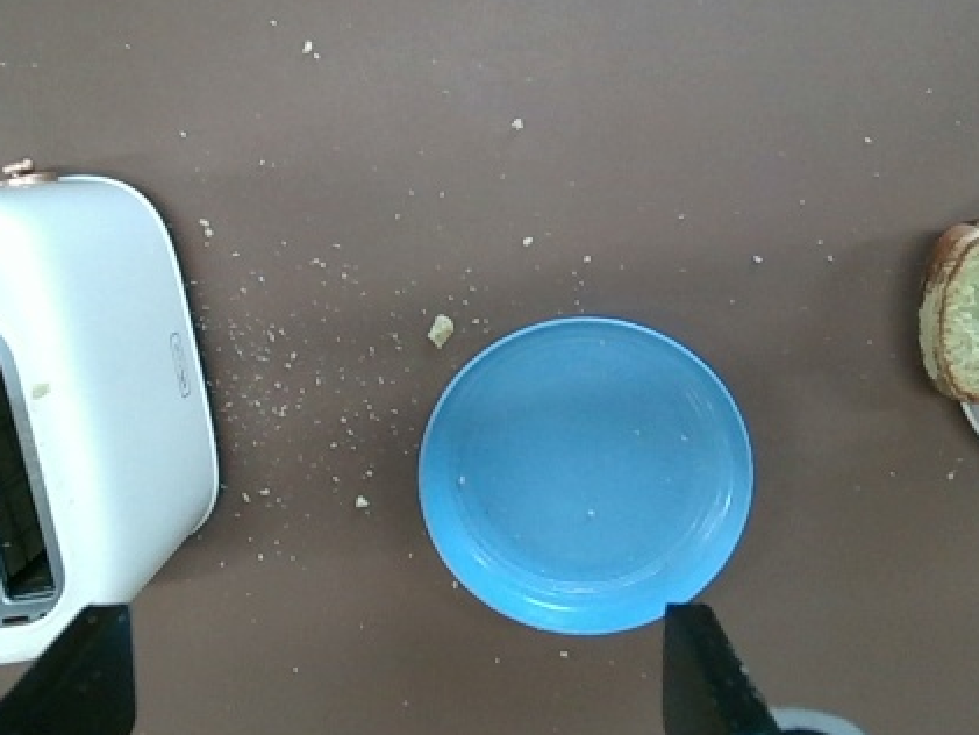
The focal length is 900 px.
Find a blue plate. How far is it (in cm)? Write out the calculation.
Pixel: (587, 447)
Endpoints: (422, 493), (750, 457)
Span in pixels = √((750 - 422)² + (493 - 457)²) = 330 px
Physical span ≈ 19.6 cm
Distance from the camera = focal length · physical span / span in pixels = 900 · 19.6 / 330 = 53.5 cm
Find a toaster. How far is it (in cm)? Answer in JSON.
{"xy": [29, 296], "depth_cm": 39.4}
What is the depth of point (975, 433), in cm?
54.1
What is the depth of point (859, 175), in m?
0.523
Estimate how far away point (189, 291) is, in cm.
55.3
